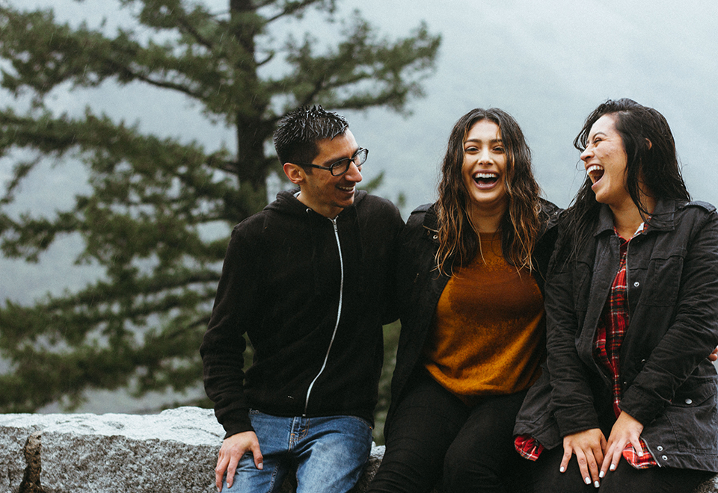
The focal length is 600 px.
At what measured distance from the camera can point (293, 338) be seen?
90.1 inches

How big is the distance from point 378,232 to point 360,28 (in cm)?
603

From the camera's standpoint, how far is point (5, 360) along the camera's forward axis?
7699 millimetres

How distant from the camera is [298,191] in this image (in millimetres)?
2521

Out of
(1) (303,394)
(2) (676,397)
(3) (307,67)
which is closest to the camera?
(2) (676,397)

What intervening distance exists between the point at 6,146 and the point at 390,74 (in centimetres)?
493

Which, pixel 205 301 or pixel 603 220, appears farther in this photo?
pixel 205 301

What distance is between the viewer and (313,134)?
2.44m

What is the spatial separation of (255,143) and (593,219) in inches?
247

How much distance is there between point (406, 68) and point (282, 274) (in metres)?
6.13

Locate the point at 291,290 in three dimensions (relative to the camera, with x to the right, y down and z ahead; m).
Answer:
(-0.26, 0.17, 2.30)

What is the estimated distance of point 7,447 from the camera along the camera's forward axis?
2.53 m

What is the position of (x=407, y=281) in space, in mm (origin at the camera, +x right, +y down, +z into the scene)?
(191, 141, 2396)

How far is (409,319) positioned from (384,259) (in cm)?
26

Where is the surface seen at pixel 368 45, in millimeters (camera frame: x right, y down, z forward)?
(122, -2627, 7871)

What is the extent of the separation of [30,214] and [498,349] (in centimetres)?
751

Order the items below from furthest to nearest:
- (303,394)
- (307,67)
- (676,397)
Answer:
1. (307,67)
2. (303,394)
3. (676,397)

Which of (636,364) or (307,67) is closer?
(636,364)

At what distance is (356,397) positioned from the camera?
2.26m

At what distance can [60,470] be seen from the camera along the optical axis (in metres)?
2.44

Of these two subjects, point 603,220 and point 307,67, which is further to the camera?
point 307,67

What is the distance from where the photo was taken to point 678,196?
6.65 feet

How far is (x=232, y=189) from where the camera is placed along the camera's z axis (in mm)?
7418
